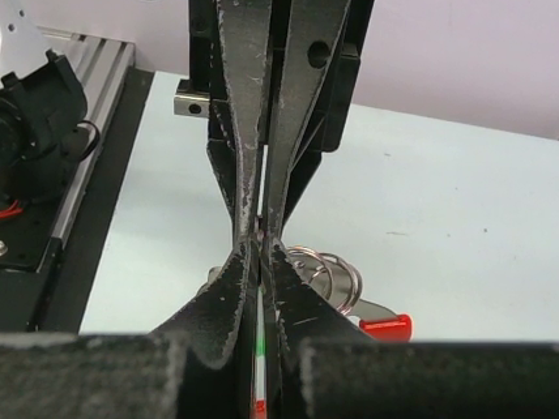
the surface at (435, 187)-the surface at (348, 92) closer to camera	the surface at (348, 92)
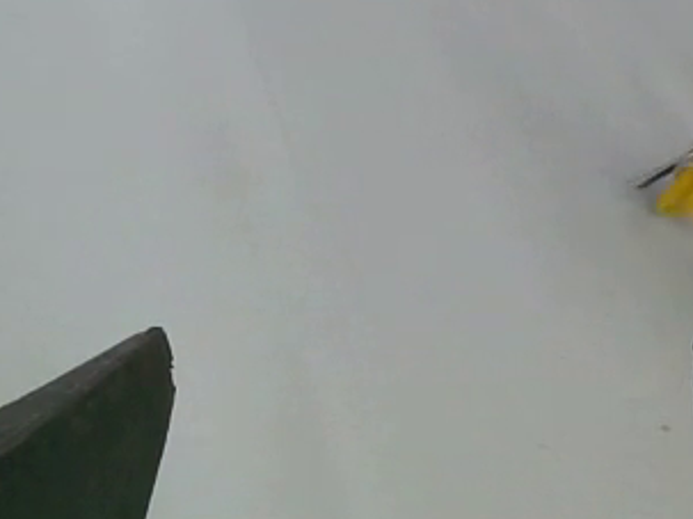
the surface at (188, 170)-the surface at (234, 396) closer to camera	the surface at (234, 396)
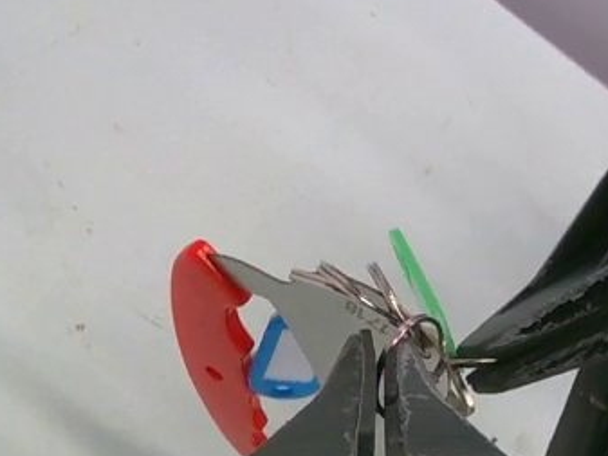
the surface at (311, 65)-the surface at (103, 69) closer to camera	the surface at (103, 69)
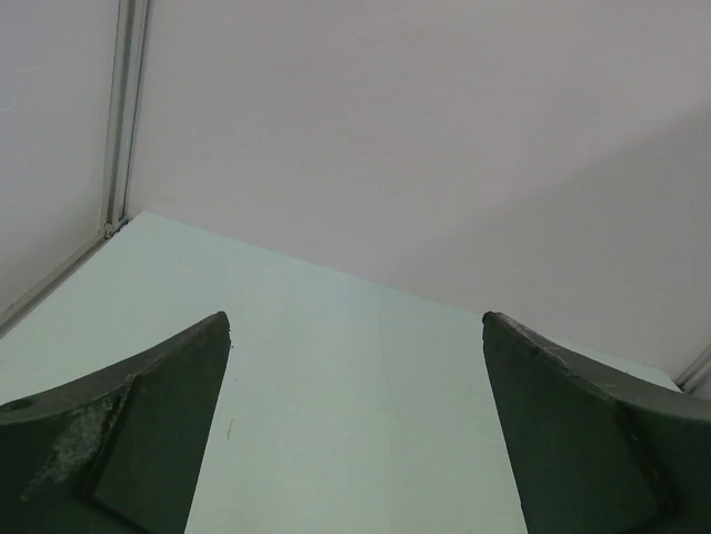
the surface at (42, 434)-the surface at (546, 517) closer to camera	the surface at (42, 434)
